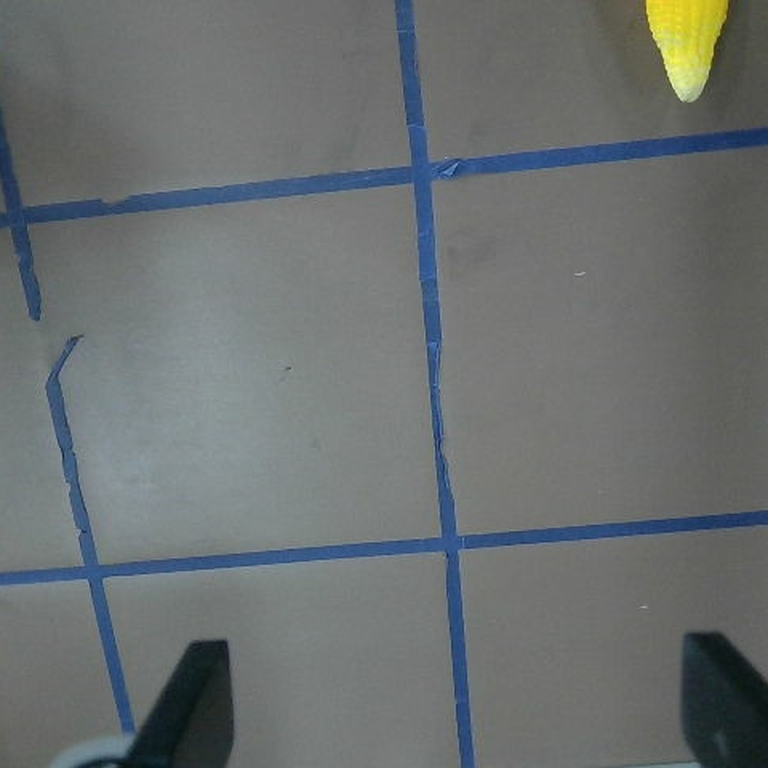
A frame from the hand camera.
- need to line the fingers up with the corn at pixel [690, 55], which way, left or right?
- right
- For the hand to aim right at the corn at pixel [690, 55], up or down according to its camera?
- up
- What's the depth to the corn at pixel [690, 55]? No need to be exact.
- approx. 39 centimeters
